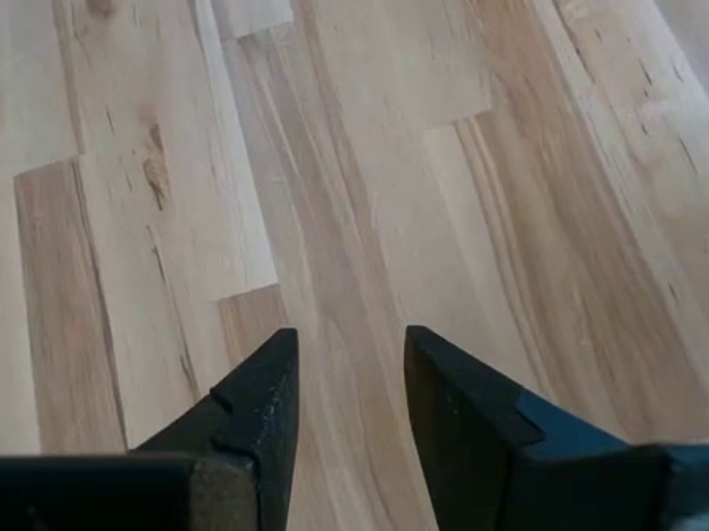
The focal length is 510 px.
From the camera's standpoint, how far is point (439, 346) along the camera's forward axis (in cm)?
9.9

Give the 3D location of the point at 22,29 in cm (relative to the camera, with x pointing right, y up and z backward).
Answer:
(-20.3, 14.5, -29.1)

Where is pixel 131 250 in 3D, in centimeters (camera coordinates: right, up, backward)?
(-11.6, 0.8, -25.4)

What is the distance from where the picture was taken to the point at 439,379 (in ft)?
0.276

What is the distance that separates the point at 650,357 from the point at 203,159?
230mm

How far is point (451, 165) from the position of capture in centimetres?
25.7

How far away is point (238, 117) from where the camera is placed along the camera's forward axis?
26.9 cm

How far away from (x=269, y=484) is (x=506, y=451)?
0.030 meters

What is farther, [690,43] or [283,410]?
[690,43]

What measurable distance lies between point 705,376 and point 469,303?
10.0 centimetres

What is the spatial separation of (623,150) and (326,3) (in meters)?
0.173

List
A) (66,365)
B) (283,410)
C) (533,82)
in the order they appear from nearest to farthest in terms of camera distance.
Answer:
1. (283,410)
2. (66,365)
3. (533,82)

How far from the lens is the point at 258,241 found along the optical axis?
252 millimetres

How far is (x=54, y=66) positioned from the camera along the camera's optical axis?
0.283 metres

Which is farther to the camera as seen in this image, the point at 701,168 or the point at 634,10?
the point at 634,10

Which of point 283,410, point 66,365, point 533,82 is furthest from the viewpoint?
point 533,82

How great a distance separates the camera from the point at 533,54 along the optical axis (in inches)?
10.63

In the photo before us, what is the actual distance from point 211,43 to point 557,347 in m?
0.240

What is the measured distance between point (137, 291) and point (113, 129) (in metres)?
0.095

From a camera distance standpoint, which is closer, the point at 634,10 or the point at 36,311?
the point at 36,311

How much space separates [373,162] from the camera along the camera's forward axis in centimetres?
25.9

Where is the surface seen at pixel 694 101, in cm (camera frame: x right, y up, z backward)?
(16.2, 7.9, -26.0)

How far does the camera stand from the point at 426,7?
0.918ft
